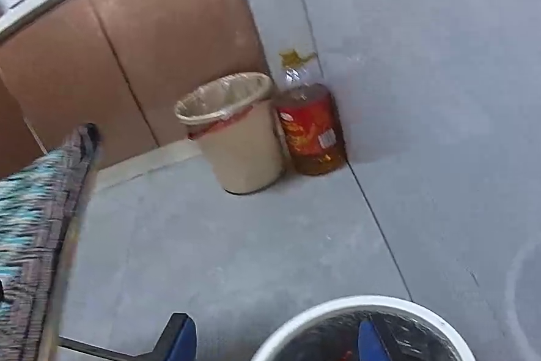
Looking at the beige waste bin, how wide is it? (Unit: metres)
0.222 m
What depth would a depth sensor at the camera report for the beige waste bin? (Unit: metres)
0.902 m
How far is the bottle from where the picture was taken? (Unit: metres)
0.942 m
